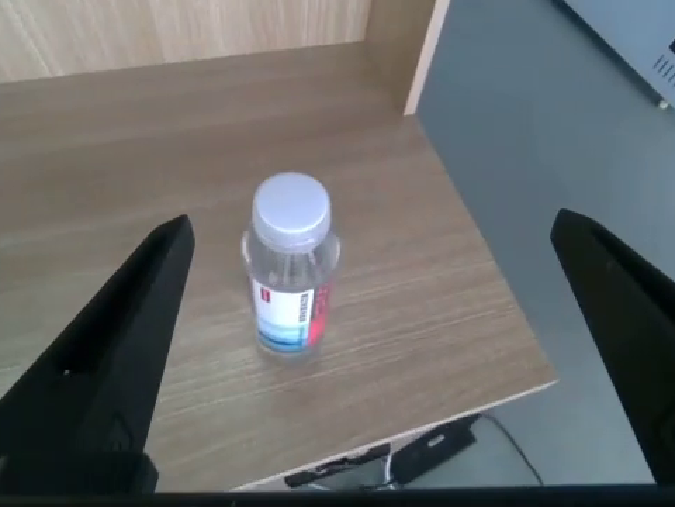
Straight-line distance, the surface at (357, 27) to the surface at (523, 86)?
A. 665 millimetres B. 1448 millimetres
B.
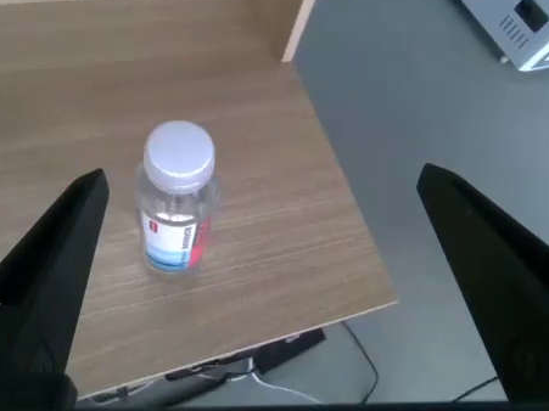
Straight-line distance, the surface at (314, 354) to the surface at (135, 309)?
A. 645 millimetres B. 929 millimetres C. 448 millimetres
B.
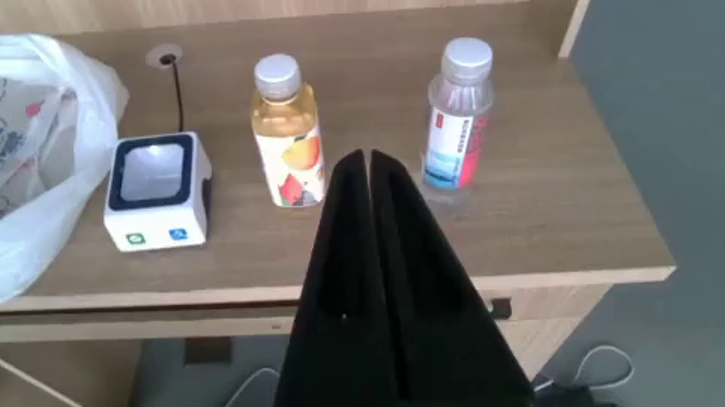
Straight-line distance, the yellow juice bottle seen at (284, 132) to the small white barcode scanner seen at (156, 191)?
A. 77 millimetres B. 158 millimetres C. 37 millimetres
B.
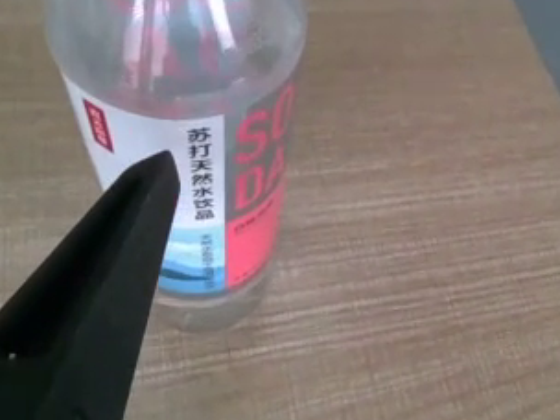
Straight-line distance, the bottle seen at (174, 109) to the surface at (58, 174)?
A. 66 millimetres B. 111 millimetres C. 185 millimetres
C.
